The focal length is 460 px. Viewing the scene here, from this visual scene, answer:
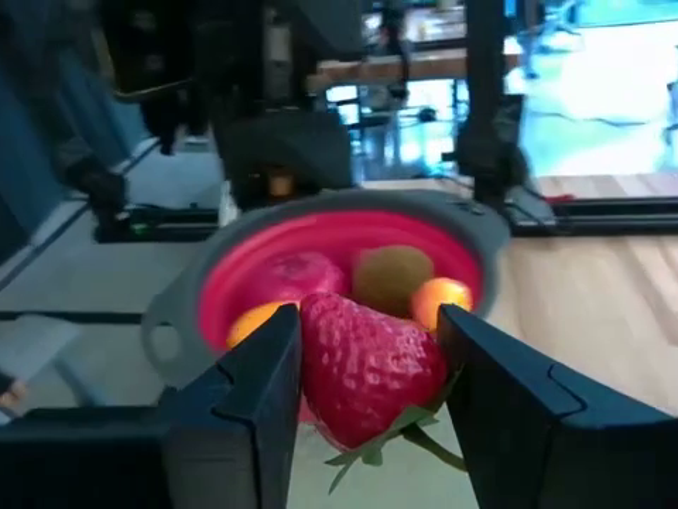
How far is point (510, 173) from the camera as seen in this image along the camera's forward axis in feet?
2.029

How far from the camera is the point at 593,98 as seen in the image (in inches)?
130.56

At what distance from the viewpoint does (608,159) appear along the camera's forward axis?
259.0 centimetres

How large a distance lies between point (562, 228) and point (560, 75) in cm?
381.5

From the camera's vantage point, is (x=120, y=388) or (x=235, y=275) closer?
(x=235, y=275)

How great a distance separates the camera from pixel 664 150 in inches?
101.43

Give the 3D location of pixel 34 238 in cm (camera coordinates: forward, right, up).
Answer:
(252.3, -169.2, 9.0)

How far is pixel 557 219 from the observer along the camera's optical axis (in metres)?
0.651

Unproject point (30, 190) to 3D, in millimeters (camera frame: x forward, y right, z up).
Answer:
(2499, -1701, 354)

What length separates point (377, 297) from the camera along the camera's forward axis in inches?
11.48

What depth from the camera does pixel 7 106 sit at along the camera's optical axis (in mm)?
2354

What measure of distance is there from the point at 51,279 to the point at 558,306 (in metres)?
2.390

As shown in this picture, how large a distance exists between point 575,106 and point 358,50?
3.660 metres

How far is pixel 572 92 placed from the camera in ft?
11.421

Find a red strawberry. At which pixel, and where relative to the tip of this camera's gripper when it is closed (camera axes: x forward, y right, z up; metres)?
(369, 364), offset (-0.024, -0.004, -0.002)

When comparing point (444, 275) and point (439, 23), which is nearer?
point (444, 275)

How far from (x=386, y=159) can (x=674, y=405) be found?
2.434 m

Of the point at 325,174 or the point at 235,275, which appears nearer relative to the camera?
the point at 325,174
